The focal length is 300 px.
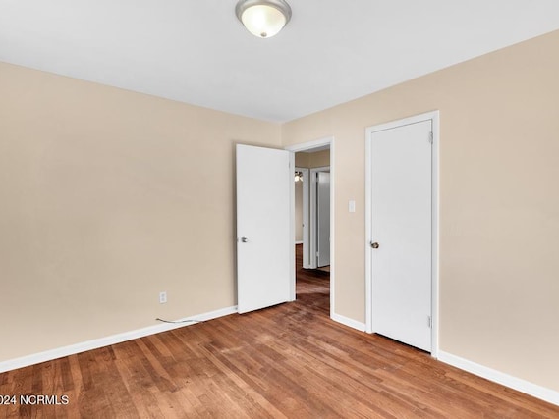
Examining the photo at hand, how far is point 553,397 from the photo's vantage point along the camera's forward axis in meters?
1.85

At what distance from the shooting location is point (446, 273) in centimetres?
239

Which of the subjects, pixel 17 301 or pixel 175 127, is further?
pixel 175 127

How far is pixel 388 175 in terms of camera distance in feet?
9.16

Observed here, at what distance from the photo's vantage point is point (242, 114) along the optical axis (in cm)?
370

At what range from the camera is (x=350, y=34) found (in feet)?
6.35

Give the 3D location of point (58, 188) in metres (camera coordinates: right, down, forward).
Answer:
(-1.90, -0.18, 2.65)

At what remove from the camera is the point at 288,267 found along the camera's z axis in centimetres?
397

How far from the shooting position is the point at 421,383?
6.96 ft

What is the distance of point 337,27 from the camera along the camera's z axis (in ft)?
6.11

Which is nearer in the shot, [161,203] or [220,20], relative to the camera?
[220,20]

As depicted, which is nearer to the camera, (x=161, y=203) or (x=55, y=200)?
(x=55, y=200)

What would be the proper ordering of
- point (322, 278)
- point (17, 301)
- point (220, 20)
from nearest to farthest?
1. point (220, 20)
2. point (17, 301)
3. point (322, 278)

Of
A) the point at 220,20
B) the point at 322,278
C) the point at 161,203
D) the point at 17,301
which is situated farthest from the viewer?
the point at 322,278

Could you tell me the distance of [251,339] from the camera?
2.93 metres

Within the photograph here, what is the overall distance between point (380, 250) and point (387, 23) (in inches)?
75.8

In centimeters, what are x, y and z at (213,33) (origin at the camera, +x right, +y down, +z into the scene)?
(-42, -114, 195)

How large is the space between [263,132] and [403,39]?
2.25m

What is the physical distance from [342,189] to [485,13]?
1906 millimetres

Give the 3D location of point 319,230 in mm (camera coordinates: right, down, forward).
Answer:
(811, 413, 5891)

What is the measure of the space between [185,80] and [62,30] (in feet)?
3.03

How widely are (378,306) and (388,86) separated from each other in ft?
7.01

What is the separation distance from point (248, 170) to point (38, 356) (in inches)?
101
